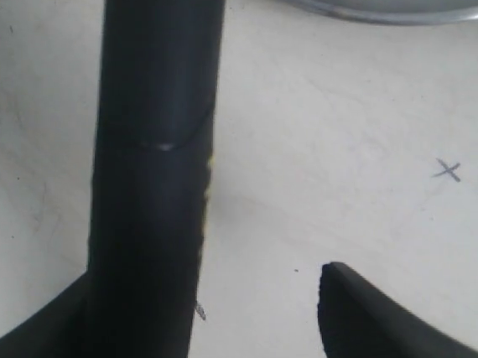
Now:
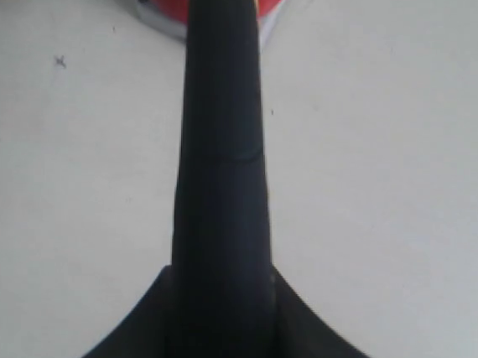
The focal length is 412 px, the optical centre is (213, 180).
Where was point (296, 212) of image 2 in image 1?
out of view
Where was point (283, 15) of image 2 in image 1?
out of view
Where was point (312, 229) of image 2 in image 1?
out of view
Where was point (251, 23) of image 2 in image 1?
moved
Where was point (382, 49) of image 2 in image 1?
out of view
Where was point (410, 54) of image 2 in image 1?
out of view
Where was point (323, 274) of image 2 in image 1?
out of view
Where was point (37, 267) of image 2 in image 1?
out of view
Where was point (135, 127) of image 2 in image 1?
out of view
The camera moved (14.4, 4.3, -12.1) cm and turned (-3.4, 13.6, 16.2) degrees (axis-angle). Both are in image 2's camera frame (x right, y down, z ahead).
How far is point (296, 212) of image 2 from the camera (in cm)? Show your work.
Same point in image 1: out of view, so can't triangulate
Estimated depth ~ 27.4 cm
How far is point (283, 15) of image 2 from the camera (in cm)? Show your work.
Same point in image 1: out of view, so can't triangulate
Estimated depth ~ 28.3 cm
